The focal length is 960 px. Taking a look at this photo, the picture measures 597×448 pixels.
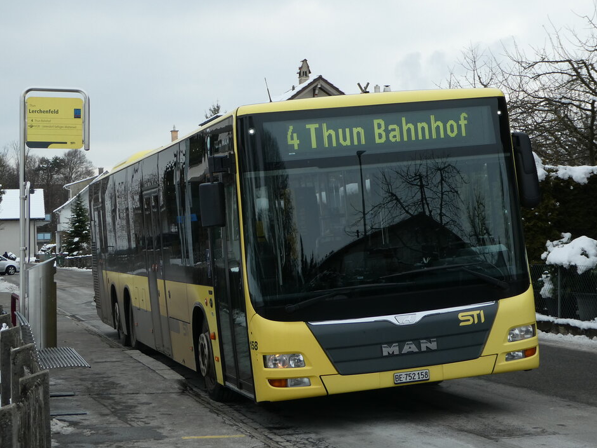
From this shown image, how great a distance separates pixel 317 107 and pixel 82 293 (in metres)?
31.5

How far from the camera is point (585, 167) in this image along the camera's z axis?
19.3m

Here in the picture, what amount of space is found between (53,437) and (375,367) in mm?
2867

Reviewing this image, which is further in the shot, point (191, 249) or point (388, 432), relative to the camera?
point (191, 249)

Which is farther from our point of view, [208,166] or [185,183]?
[185,183]

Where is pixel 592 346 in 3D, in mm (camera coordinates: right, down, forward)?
(4335, 1808, 14298)

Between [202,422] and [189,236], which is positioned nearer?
[202,422]

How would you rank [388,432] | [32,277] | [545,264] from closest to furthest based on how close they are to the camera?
1. [388,432]
2. [32,277]
3. [545,264]

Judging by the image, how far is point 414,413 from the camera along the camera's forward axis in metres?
9.15

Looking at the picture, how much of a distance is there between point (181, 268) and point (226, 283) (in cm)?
238

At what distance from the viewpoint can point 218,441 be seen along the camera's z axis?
8.08 meters

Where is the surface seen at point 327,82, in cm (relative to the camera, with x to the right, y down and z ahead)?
(169, -822, 5591)

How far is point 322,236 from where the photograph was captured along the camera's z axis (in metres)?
8.32

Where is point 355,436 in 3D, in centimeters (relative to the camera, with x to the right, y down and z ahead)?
(48, 179, 815)

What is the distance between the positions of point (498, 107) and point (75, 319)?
17972mm

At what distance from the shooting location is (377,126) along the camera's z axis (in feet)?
28.6

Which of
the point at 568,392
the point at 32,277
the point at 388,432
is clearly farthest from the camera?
the point at 32,277

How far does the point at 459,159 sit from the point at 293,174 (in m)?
1.55

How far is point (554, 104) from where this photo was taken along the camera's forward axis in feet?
81.3

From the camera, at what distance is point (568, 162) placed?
2539cm

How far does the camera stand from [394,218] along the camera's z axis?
8465 mm

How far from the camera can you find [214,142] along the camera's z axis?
942 centimetres

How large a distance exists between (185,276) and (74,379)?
2.33m
